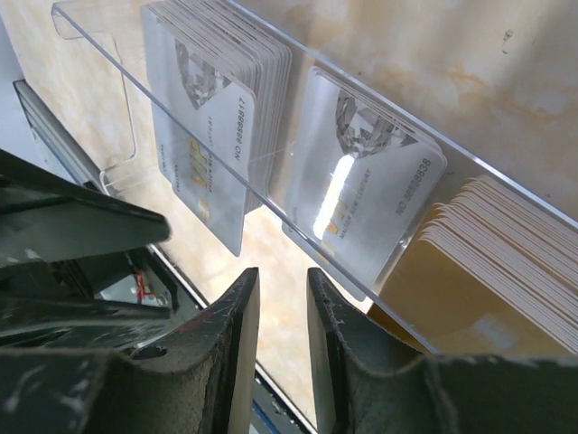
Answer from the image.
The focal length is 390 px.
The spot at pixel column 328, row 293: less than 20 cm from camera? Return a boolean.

True

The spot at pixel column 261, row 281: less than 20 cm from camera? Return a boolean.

False

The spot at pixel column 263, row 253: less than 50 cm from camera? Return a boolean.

True

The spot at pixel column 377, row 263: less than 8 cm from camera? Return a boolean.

False

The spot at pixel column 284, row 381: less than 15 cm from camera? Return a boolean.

False

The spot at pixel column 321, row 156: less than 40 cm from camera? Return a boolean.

True

